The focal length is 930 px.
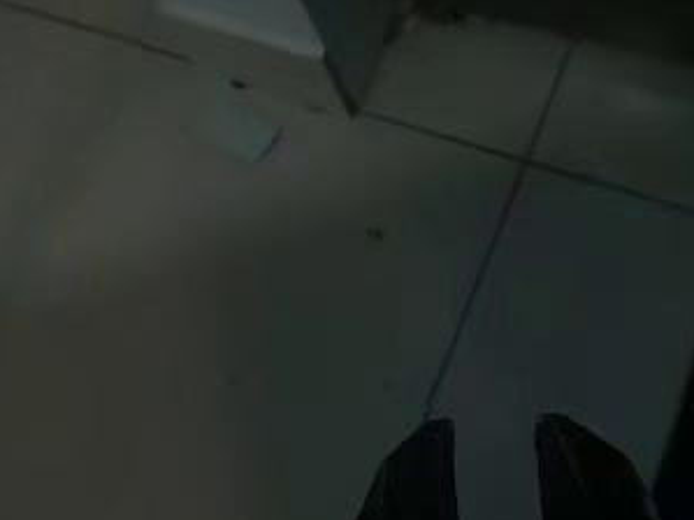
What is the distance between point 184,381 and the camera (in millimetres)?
873

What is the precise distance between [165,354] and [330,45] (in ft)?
1.041

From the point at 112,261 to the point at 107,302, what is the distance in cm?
4.2

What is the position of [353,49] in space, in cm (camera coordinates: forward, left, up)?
(87.0, -0.8, 18.8)

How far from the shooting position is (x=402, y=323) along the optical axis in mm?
843

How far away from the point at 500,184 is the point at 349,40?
185mm

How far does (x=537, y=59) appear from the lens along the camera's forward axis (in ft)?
2.924

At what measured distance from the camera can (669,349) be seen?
0.781m

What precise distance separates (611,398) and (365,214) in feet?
0.928

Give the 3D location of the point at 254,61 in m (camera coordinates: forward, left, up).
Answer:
(0.894, 0.083, 0.181)

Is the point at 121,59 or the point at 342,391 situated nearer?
the point at 342,391

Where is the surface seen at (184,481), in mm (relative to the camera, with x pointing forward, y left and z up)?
(844, 147, -201)

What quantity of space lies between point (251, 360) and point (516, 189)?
28.9 centimetres

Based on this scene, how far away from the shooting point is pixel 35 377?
2.984 feet

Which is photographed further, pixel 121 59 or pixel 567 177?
pixel 121 59

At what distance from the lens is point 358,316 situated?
855mm

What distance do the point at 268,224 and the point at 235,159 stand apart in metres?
0.077

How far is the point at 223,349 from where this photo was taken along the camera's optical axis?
0.874 m

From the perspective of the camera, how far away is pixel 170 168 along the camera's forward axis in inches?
37.20

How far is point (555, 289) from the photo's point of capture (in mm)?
822
